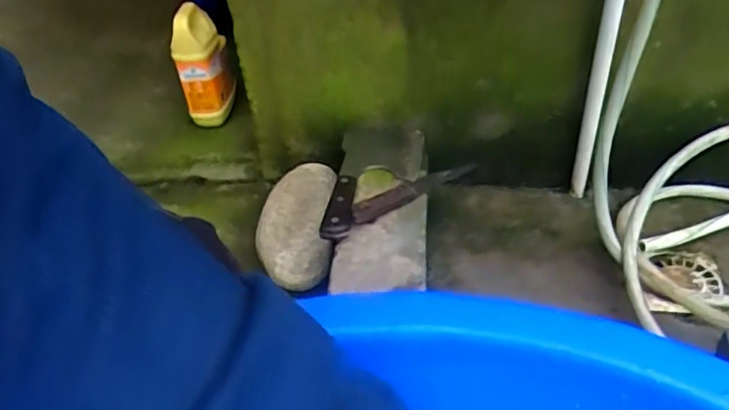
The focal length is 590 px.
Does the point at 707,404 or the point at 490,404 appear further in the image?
the point at 490,404

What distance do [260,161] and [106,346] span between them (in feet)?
3.023

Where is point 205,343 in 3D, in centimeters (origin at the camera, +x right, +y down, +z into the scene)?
(-5.0, 4.3, 18.4)

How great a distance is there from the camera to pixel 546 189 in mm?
1086

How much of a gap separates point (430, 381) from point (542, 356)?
0.058m

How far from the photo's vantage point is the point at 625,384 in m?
0.245

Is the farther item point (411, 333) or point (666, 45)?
point (666, 45)

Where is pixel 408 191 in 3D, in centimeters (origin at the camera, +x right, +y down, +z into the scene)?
(6.4, -1.9, 85.1)

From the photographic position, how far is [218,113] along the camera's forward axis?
110.7 cm

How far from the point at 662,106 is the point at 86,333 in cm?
101.2

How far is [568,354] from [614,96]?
0.660 metres

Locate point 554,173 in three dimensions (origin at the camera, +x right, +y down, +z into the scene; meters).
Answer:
(0.340, -0.057, 1.052)

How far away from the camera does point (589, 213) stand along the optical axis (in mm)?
1023

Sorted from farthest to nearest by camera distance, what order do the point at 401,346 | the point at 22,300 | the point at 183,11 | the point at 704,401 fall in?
the point at 183,11 → the point at 401,346 → the point at 704,401 → the point at 22,300

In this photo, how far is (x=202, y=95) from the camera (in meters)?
1.092

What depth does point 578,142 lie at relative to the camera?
999mm

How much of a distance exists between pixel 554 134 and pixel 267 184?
519 mm

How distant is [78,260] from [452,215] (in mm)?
917

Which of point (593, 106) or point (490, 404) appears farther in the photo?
point (593, 106)

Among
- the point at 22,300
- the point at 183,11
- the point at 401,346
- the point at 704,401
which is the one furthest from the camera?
the point at 183,11

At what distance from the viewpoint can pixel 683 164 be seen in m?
0.962

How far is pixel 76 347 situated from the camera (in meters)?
0.171

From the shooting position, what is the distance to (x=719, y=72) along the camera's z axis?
91.2 centimetres
